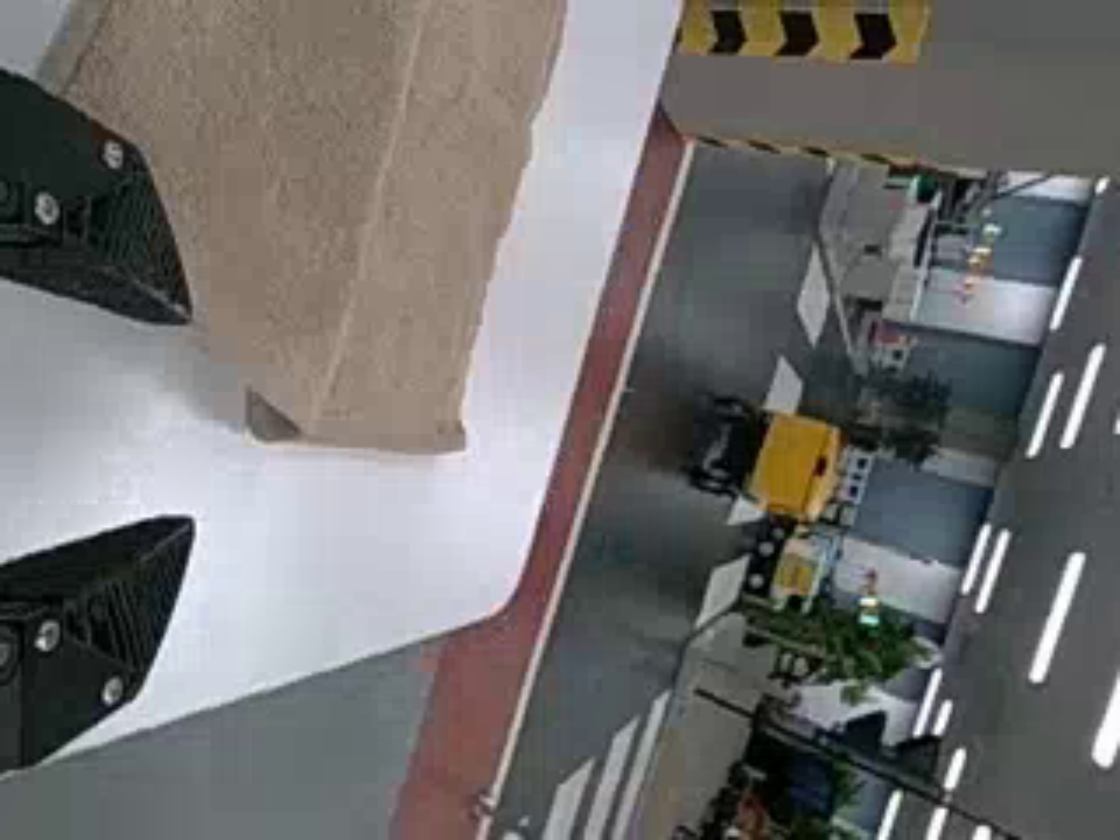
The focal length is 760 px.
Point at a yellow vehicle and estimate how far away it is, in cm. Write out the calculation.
Position in the image: (771, 460)
Edges: (756, 499), (787, 414)
Size in pixels = sqrt((787 - 756)^2 + (499 - 414)^2) = 90 px
Real size ≈ 54.3 cm
Depth = focal length * real size / size in pixels = 760 * 54.3 / 90 = 458.5 cm
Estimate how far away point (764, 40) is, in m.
2.091
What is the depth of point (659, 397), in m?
3.761
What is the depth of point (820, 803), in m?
11.709
